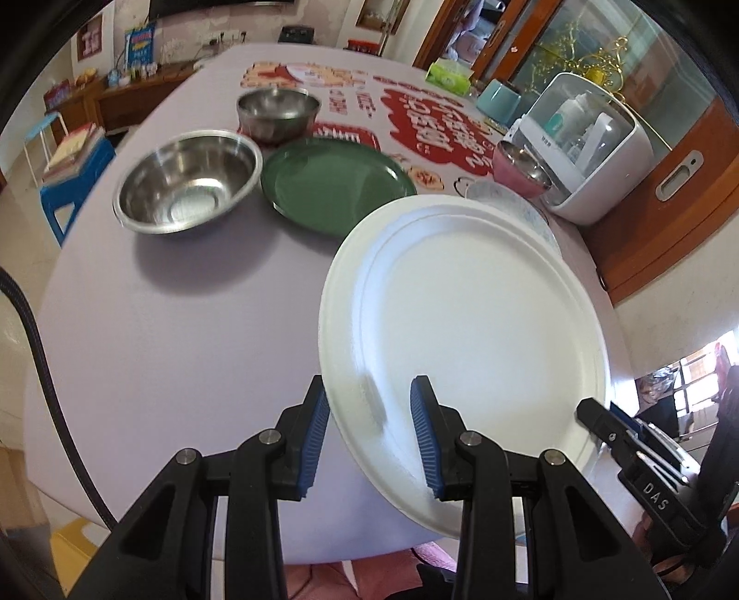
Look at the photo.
Relative to the pale lilac cloth at (x=194, y=323), how far back does the wide shiny steel bowl at (x=187, y=183) sit? Roughly is fine.

46 mm

Need to know the nearer one: the spot at (x=416, y=180) or the round white disposable plate at (x=467, y=333).

The round white disposable plate at (x=467, y=333)

Between the flat dark green plate at (x=337, y=185) and the spot at (x=202, y=374), which is at greater depth?

The flat dark green plate at (x=337, y=185)

Verify: the spot at (x=339, y=163) has smaller depth from the camera than the spot at (x=131, y=356). (yes/no)

No

Compared with the spot at (x=295, y=181), is the spot at (x=162, y=379) farther from the camera? (yes/no)

No

